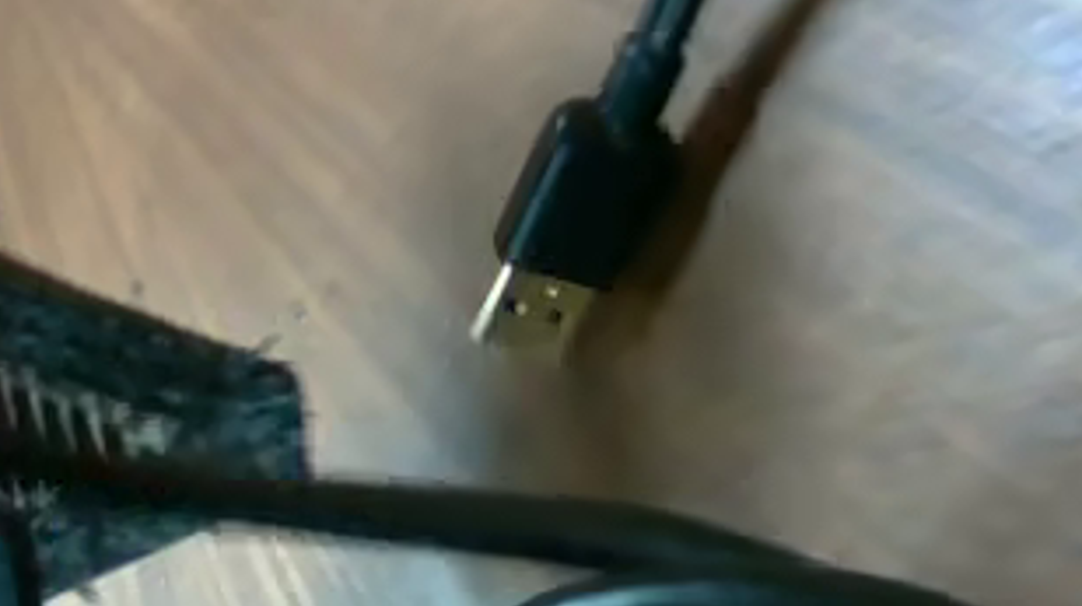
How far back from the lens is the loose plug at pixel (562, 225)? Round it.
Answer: The camera is 13 cm from the loose plug at pixel (562, 225).
